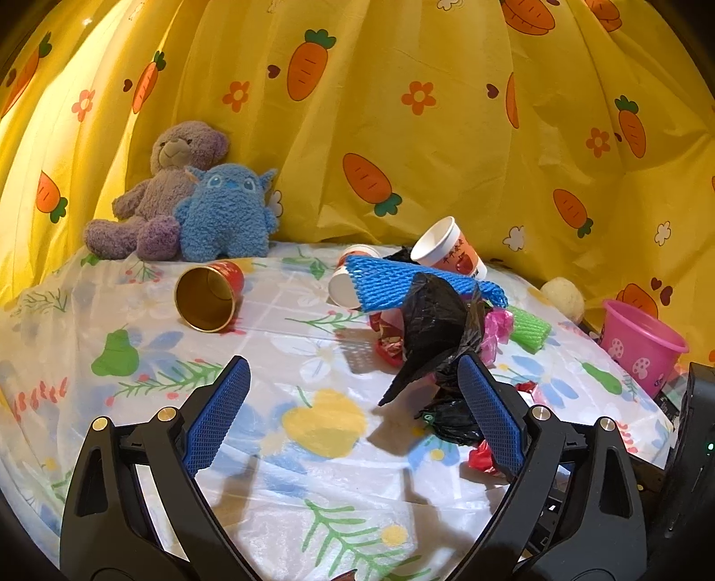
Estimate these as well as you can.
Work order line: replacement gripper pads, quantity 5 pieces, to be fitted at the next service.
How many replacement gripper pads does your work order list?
The work order lists 5 pieces.
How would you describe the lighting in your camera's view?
The scene is well lit, with the brightest glow on the yellow curtain at the upper left.
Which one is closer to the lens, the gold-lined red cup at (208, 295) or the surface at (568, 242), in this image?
the gold-lined red cup at (208, 295)
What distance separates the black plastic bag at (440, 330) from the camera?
roughly 0.136m
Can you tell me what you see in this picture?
I see my two gripper fingers over a floral-patterned cloth holding paper cups, a pile of plastic bags and foam netting, two plush toys and a pink bucket, with a yellow carrot-print curtain behind.
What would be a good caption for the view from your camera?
A robot gripper faces a pile of cups and crumpled packaging on a floral cloth, with plush toys looking on.
